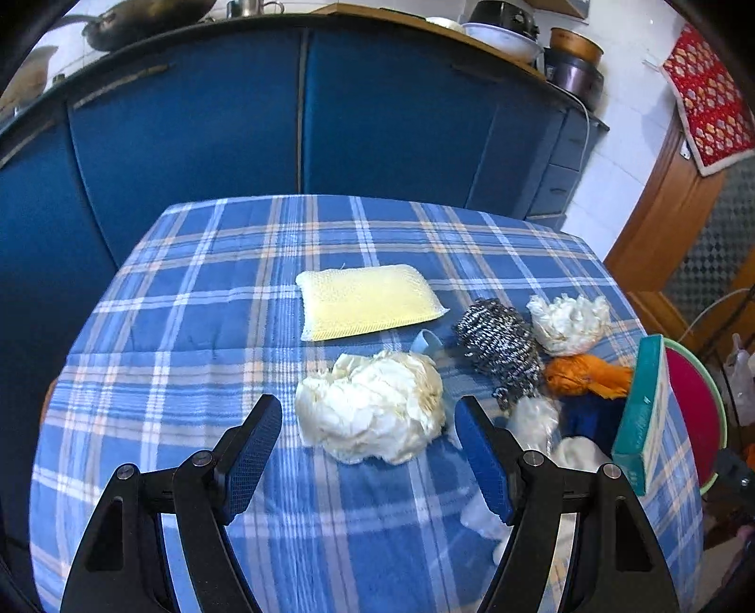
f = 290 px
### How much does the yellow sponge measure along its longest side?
Approx. 0.084 metres.

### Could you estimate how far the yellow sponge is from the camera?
Approx. 0.178 metres.

